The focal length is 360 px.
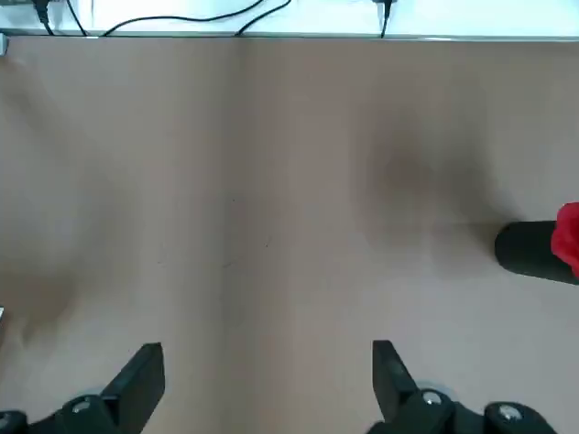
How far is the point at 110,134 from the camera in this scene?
65.3 centimetres

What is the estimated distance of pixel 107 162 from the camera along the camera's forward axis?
0.651m

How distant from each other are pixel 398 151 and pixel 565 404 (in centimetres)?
54.7

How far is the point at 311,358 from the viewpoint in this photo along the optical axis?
0.636 meters

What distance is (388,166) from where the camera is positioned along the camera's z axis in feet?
2.144

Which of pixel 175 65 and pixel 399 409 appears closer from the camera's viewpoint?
pixel 399 409

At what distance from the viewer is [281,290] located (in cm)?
64.1

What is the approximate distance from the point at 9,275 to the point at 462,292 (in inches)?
32.44

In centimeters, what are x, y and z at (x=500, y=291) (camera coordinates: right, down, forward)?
(38.7, 13.7, 64.3)

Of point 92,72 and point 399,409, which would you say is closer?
point 399,409

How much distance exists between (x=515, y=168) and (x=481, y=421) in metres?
0.687

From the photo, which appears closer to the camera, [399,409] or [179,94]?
[399,409]

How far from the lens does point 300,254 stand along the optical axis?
64.5cm

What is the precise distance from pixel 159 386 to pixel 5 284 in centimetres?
68.2

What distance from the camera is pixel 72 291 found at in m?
0.639

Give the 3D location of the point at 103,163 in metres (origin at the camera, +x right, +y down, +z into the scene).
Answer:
(-0.341, -0.099, 0.651)

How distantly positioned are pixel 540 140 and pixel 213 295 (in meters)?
0.670

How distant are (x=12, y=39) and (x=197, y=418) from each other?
0.776m

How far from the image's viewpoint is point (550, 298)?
0.643 meters

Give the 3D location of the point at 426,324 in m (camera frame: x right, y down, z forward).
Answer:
(0.249, 0.196, 0.640)

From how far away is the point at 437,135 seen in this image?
0.657 m
